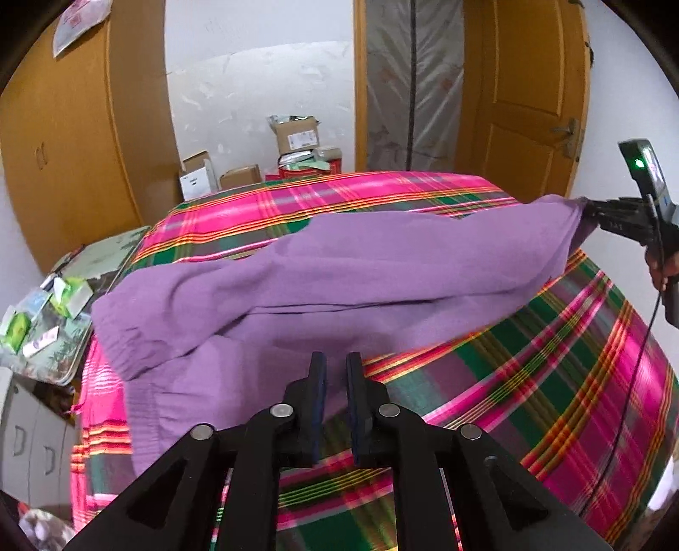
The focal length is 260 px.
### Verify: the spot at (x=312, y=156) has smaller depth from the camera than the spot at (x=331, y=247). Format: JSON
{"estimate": false}

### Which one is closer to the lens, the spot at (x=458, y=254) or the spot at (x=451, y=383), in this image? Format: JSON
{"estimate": "spot at (x=451, y=383)"}

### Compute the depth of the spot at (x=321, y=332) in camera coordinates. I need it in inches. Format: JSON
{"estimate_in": 8.0}

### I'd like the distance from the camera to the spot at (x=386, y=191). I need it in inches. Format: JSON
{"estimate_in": 18.1}

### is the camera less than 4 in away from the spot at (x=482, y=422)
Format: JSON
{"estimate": false}

